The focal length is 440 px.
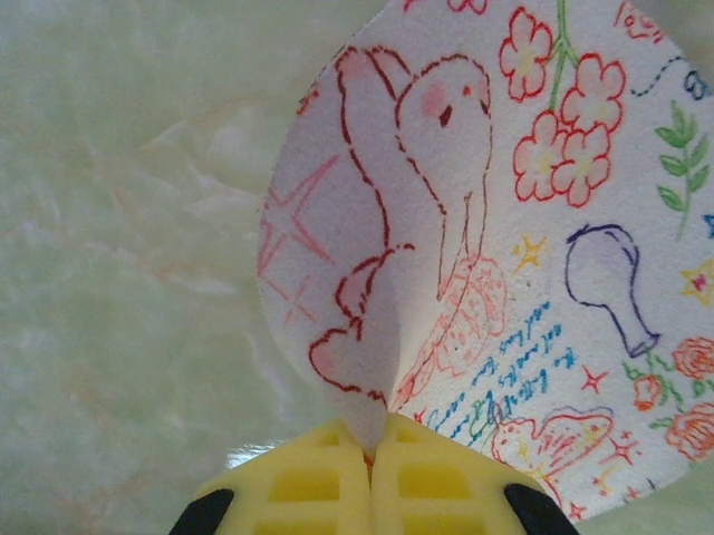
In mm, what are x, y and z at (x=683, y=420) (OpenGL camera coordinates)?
(104, -49, -139)

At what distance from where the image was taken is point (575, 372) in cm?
13.3

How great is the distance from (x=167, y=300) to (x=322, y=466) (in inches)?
5.34

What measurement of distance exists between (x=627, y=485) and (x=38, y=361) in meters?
0.254

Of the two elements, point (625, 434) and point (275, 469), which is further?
point (625, 434)

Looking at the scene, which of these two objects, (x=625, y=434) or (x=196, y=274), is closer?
(x=625, y=434)

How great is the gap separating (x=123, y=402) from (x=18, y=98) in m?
0.138

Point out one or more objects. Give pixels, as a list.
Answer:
- drawn-on coaster (502, 223)

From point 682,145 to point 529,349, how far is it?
0.069 meters

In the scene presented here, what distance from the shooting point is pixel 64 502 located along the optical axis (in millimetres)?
225

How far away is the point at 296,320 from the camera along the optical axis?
0.074 m

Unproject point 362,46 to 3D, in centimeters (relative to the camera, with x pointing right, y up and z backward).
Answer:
(0.0, 3.4, -6.6)

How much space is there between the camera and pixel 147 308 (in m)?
0.185

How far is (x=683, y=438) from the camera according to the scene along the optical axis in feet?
0.462

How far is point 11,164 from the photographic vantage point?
184 millimetres

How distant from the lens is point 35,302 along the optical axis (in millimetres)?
198

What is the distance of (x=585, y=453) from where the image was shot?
0.464ft

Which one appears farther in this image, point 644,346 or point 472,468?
point 644,346
